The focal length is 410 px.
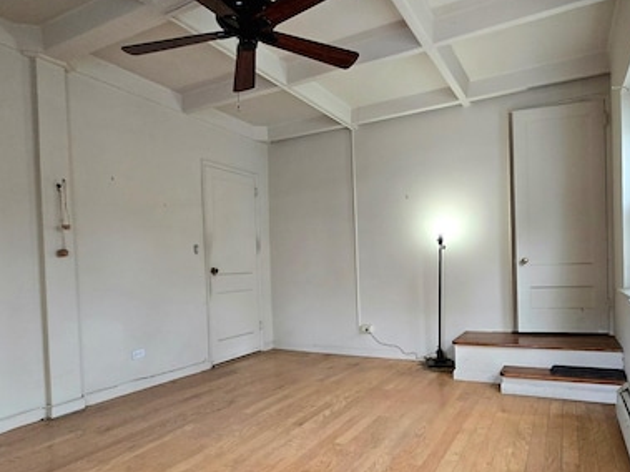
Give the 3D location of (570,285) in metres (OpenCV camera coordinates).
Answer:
(2.44, 0.48, 3.73)

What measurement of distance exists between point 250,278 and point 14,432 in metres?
2.79

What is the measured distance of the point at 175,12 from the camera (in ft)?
8.93

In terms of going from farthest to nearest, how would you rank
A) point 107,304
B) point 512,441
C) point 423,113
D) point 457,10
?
point 423,113
point 107,304
point 457,10
point 512,441

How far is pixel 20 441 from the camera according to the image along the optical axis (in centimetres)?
270

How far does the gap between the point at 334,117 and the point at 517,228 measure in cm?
225

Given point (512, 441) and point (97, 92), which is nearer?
point (512, 441)

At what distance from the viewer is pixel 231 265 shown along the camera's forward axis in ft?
16.1

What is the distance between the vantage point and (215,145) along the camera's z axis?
480 cm

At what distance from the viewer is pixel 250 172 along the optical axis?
5261 mm

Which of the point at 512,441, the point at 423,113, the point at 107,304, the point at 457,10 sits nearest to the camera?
the point at 512,441

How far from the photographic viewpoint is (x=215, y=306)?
4640 mm

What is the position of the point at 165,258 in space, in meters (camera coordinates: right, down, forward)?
(-1.49, 0.25, 4.14)

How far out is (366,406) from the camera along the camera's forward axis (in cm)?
304

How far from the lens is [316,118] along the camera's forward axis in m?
5.03

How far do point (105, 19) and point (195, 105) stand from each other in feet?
4.77

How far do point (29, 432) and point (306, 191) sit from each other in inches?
143

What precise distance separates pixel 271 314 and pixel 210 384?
1.71 meters

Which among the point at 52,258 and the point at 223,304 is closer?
the point at 52,258

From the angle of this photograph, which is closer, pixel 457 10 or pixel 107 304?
pixel 457 10

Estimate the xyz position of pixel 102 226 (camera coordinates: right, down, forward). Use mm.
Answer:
(-1830, -56, 3620)

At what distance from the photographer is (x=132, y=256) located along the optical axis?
3.84 meters

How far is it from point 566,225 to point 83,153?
435cm
